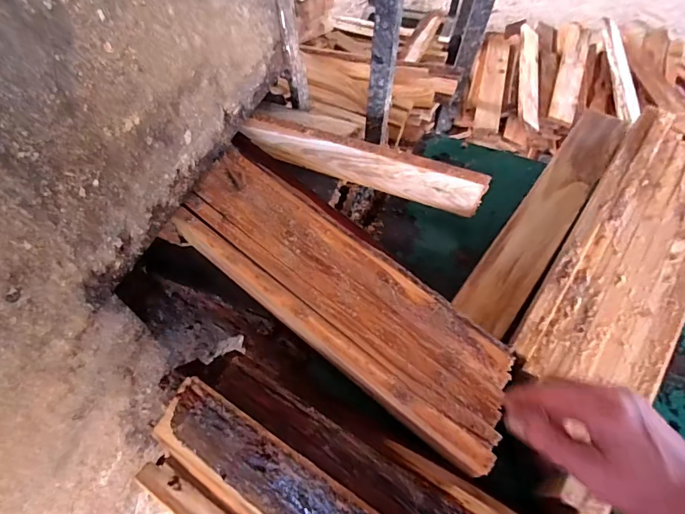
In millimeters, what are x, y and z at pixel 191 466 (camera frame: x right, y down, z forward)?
(-158, 217, 428)

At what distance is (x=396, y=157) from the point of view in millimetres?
605

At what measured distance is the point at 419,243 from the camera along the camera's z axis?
0.66 metres

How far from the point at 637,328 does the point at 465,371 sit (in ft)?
0.68

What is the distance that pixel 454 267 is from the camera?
0.63 m

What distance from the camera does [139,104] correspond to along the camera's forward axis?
0.41 metres

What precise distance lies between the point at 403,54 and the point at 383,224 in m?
1.10

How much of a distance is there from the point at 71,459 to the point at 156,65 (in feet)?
1.56

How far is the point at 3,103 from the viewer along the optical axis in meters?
0.28

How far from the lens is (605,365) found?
1.589ft

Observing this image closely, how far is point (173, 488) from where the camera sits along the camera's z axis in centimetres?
42.8

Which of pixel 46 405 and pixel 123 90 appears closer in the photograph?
pixel 123 90

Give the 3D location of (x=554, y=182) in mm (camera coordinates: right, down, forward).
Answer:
(319, -114, 687)

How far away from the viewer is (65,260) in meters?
0.39

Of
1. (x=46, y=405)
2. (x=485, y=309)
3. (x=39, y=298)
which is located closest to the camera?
(x=39, y=298)

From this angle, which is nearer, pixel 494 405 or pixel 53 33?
pixel 53 33

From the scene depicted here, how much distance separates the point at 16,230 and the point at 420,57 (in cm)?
148.1

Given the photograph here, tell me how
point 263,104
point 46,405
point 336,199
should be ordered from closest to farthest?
1. point 46,405
2. point 336,199
3. point 263,104

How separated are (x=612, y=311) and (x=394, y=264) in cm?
24.9

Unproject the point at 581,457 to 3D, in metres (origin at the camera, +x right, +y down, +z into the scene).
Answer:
(0.164, 0.139, 0.316)

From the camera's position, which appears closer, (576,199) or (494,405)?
(494,405)

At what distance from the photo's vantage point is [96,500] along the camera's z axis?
58.7cm

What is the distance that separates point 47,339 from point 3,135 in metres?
0.21
